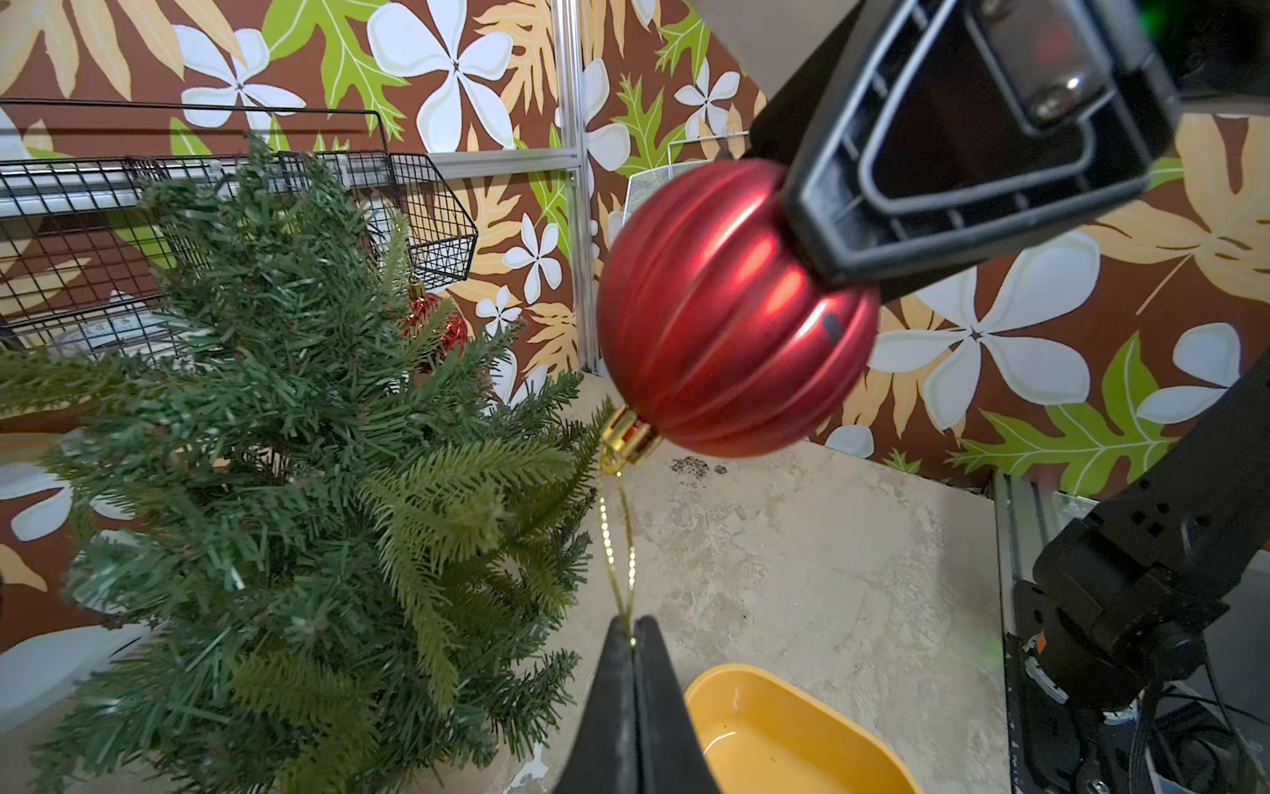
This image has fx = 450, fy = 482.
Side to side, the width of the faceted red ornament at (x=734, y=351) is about 38 millimeters.
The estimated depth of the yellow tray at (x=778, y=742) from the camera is 345 millimeters.
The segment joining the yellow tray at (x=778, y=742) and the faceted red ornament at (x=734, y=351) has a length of 389 millimeters.
